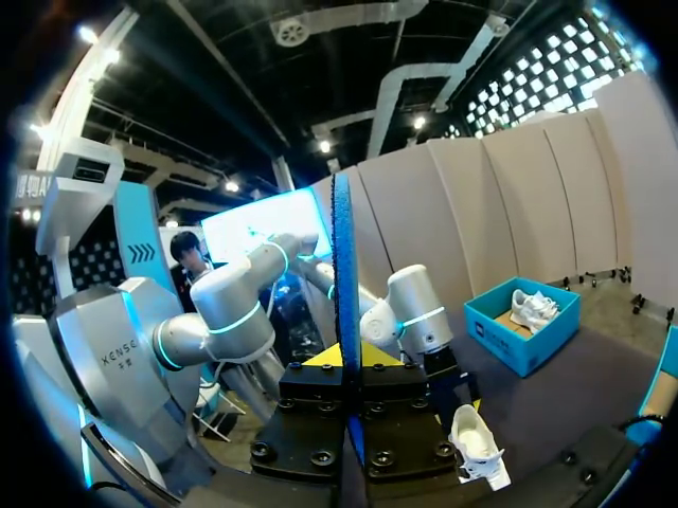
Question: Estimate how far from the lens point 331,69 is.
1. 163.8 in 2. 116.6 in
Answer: 2. 116.6 in

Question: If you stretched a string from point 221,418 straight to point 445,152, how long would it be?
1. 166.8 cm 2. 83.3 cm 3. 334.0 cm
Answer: 3. 334.0 cm

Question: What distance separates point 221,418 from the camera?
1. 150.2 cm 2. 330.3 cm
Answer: 1. 150.2 cm

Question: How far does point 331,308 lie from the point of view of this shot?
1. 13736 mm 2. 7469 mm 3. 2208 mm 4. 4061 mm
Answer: 3. 2208 mm

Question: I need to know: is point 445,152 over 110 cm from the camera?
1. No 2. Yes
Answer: 2. Yes

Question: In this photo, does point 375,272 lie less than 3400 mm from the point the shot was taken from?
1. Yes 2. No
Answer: 1. Yes

